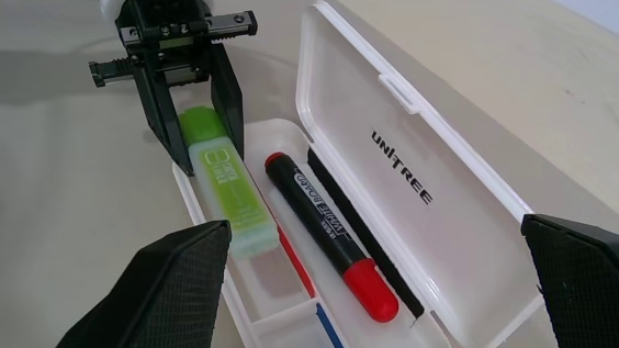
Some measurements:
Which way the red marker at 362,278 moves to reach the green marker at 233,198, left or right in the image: left.
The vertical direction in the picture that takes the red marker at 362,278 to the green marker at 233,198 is up.
